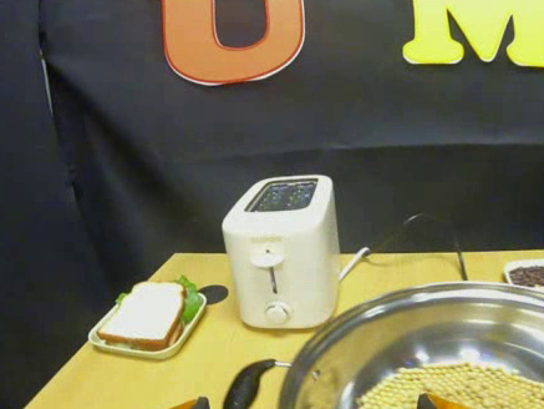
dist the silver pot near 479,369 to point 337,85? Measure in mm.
524

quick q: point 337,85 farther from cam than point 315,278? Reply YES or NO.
YES.

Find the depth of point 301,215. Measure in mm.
458

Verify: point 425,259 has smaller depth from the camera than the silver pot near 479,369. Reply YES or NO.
NO.

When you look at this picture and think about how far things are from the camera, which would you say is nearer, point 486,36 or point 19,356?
point 486,36

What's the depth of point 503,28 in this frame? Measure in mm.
540

